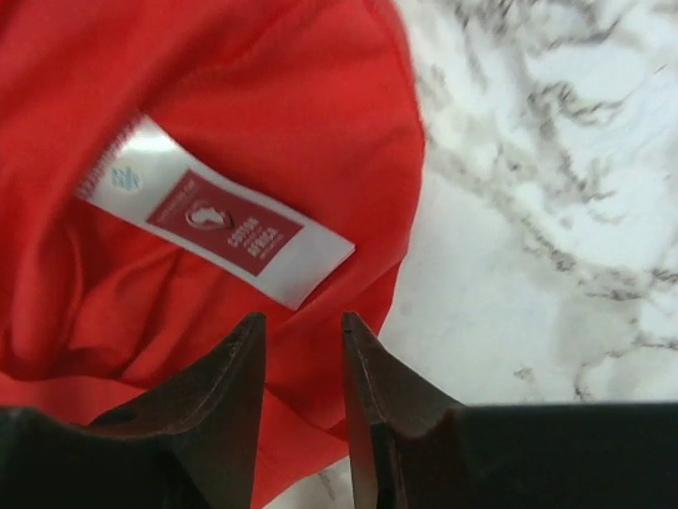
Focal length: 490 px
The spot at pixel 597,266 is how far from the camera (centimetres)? About 19.4 cm.
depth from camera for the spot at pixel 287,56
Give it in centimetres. Estimated at 13.5 cm.
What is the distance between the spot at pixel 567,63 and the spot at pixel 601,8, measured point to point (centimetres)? It's about 2.0 cm.
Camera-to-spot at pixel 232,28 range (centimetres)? Depth: 12.9 cm.
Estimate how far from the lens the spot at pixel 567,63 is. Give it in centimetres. The spot at pixel 567,63 sits about 16.8 cm away.
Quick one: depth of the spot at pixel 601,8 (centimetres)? I'd say 16.5 cm.
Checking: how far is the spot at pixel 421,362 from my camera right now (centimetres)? Maybe 19.1 cm.
